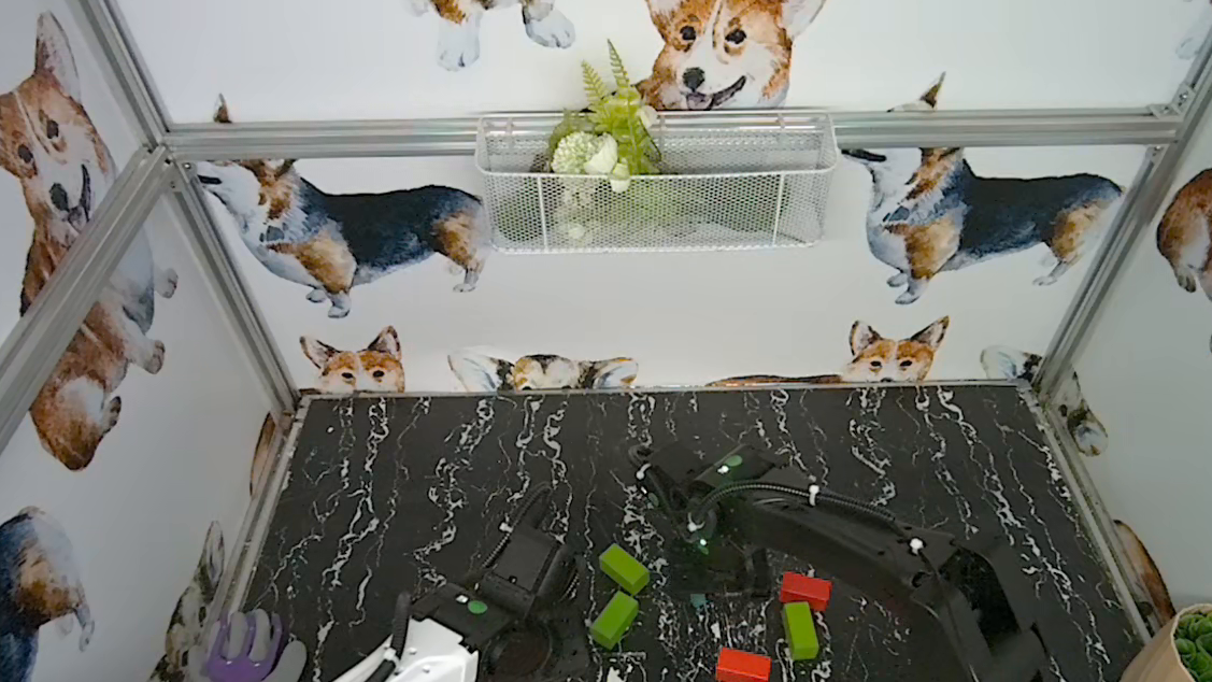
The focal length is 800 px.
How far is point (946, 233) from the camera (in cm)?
109.0
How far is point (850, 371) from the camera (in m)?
1.275
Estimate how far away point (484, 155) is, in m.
0.939
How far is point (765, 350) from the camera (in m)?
1.249
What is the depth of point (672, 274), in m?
1.135
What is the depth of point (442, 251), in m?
1.106
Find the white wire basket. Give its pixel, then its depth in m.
(751, 184), 0.867 m
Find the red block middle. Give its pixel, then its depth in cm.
(739, 668), 92.6 cm
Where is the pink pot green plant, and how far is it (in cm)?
(1174, 680), 81.4 cm
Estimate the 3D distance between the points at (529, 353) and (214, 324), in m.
0.438
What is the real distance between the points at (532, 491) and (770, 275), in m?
0.455
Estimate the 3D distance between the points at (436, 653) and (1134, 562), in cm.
97.7
